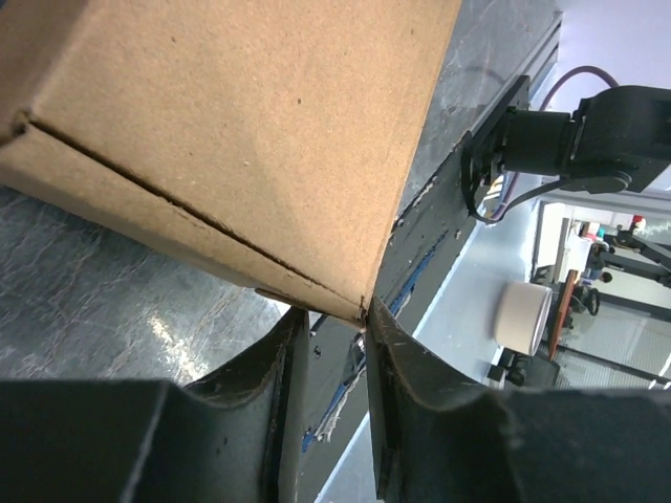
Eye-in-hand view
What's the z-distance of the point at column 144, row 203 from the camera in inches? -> around 2.5 inches
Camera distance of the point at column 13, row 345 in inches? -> around 4.2 inches
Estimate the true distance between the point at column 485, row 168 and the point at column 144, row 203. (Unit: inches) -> around 14.9 inches
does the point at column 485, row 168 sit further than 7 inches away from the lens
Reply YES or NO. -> YES
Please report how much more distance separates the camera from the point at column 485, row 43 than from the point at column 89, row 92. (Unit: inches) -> around 11.8 inches
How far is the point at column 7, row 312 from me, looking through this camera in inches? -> around 4.1 inches
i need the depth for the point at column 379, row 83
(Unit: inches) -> around 4.6 inches
